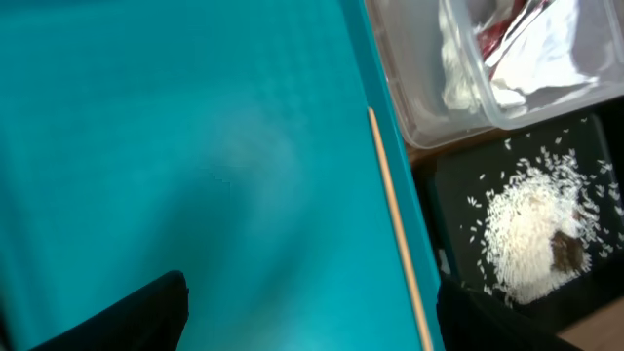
> Quick one: depth of the surface at (378, 73)? Measure in centimetres. Number only.
27.6
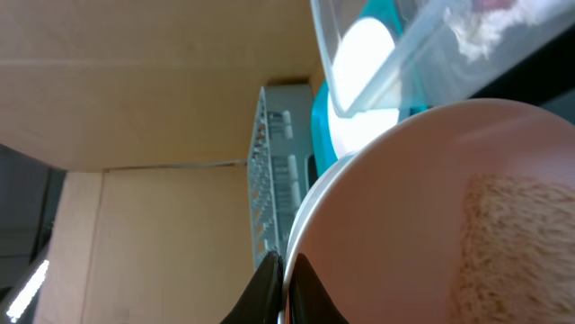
> Quick one: depth of the surface at (316, 292)? Measure in centimetres. Number only.
6.6
